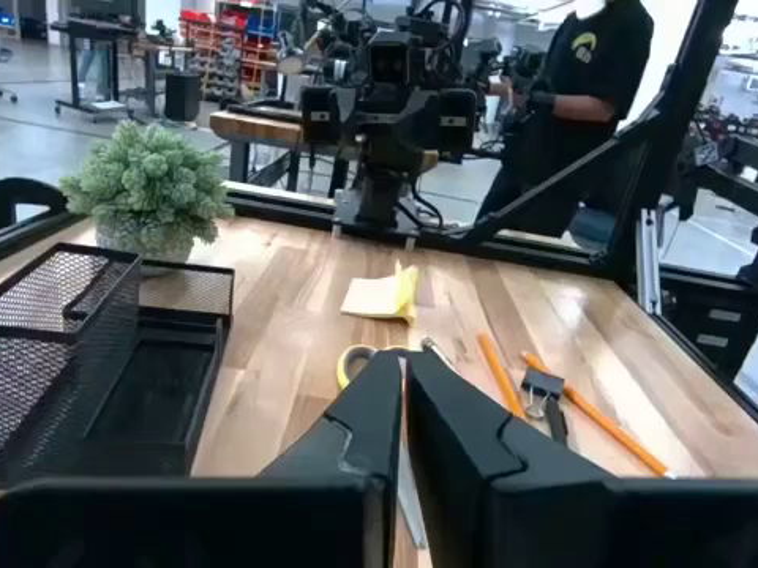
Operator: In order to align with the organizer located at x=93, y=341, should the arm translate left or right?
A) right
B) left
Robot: B
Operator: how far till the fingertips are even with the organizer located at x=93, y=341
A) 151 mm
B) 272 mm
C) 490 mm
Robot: A
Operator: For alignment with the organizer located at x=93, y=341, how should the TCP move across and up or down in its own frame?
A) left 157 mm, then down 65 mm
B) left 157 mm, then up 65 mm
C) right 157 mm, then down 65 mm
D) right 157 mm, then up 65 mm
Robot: A
